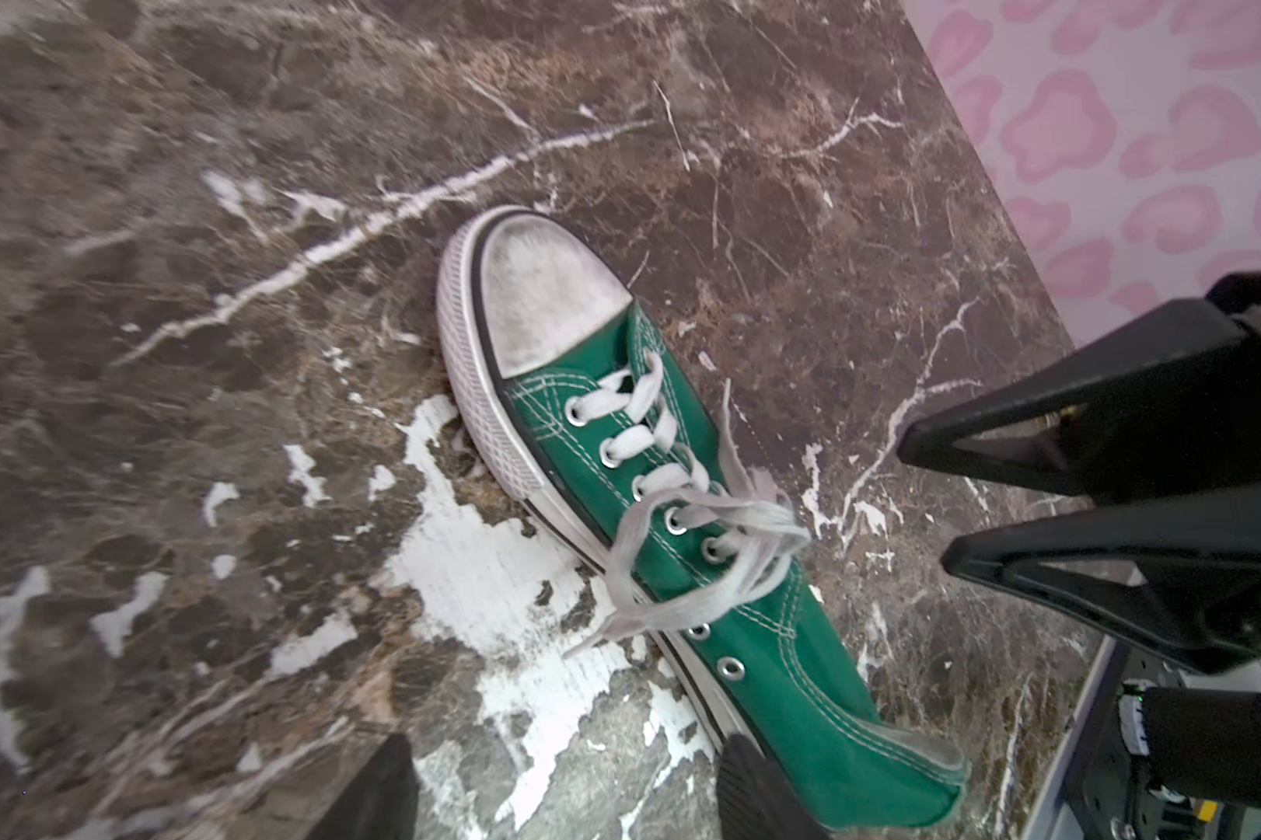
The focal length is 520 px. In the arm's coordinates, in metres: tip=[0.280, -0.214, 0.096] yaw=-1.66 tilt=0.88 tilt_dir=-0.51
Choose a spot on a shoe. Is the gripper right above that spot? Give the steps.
Shoe: at (601, 444)
Where the gripper would land: (434, 716)
Gap right in the picture ≈ 0.041 m
Gap up in the picture ≈ 0.081 m
Picture right, in the arm's axes = (cos(yaw), sin(yaw)) = (cos(-1.66), sin(-1.66)) = (-0.089, -0.996)
Picture up, in the arm's axes = (-sin(yaw), cos(yaw)) = (0.996, -0.089)
Move = gap right × picture right + gap up × picture up = 0.041 × (-0.089, -0.996) + 0.081 × (0.996, -0.089) = (0.077, -0.048) m
Target = tip + move = (0.280, -0.214) + (0.077, -0.048) = (0.357, -0.262) m
Length of the move = √(0.077² + (-0.048)²) = 0.091 m
Lined up (within 0.02 m)? 0.091 ≥ 0.02, so no
